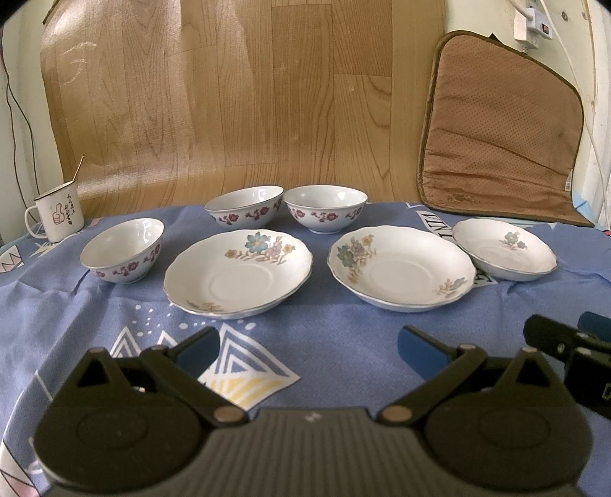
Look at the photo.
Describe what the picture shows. A black gripper faces a table covered with a patterned blue cloth, holding white flower-decorated bowls and dishes and a white mug, with a wood-pattern sheet and a brown pad standing behind them.
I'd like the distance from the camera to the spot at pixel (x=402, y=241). About 9.6 inches
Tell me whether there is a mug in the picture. Yes, there is a mug on the left side.
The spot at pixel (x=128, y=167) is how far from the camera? About 16.0 inches
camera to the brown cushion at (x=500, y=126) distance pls About 13.7 inches
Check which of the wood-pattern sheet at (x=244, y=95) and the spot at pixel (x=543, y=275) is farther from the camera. The wood-pattern sheet at (x=244, y=95)
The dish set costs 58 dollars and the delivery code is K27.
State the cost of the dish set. 58 dollars
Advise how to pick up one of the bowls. Grip the rim gently and keep it level.
